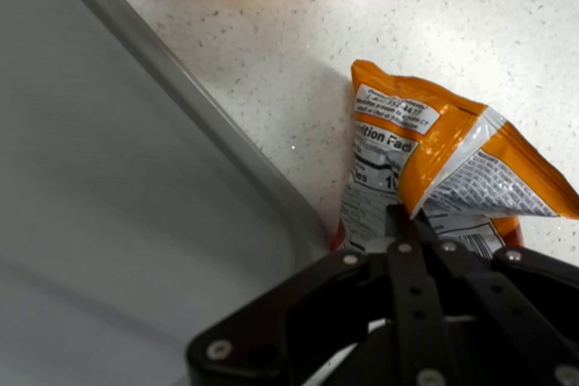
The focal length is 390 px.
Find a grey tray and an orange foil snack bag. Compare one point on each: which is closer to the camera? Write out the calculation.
Grey tray: pixel (152, 224), depth: about 23.4 cm
Orange foil snack bag: pixel (448, 161), depth: about 15.4 cm
Depths: 15.4 < 23.4
Closer to the camera: orange foil snack bag
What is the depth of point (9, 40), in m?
0.209
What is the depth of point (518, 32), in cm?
21.7
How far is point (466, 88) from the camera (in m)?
0.223
